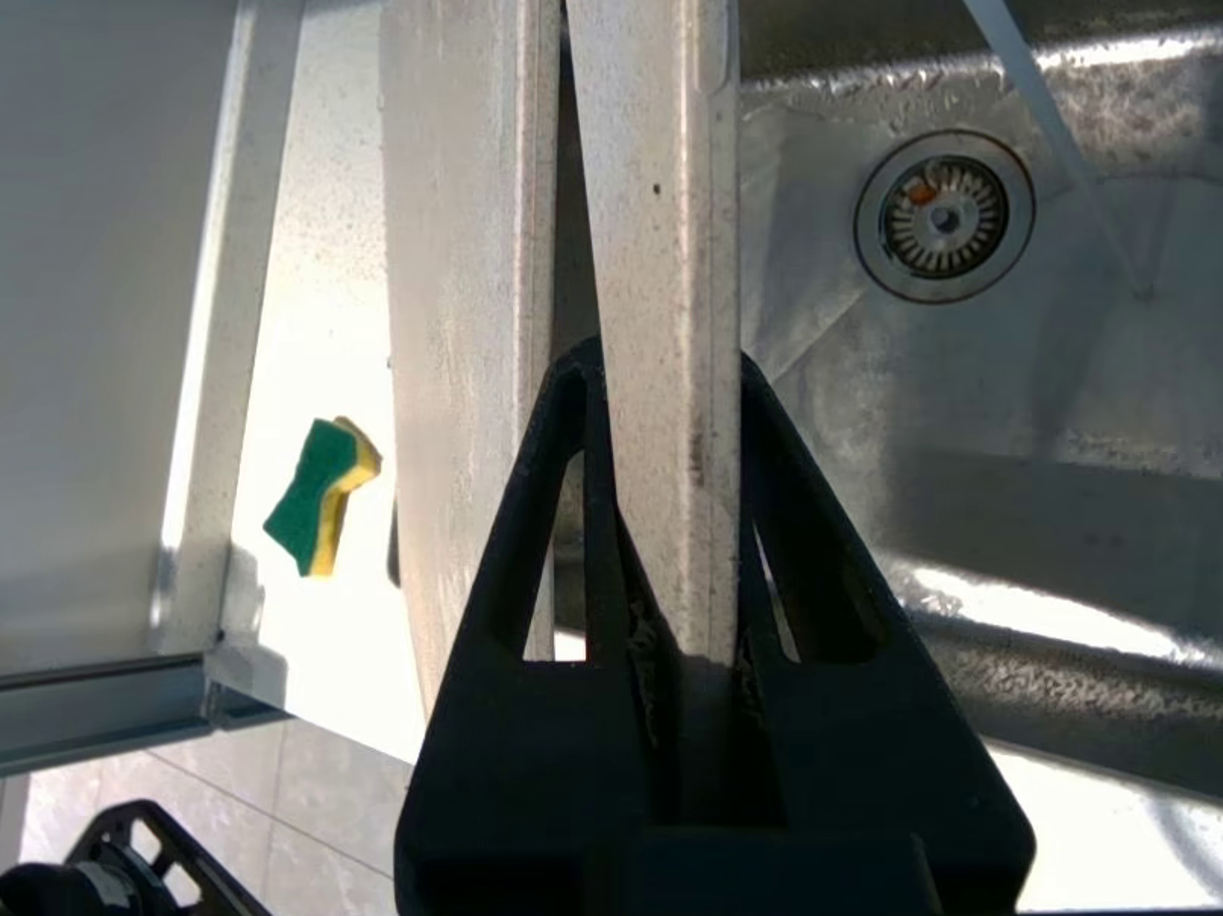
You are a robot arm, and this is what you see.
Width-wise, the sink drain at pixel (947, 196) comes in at 0.115 m.
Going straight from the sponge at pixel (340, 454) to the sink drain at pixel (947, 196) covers 0.448 m.
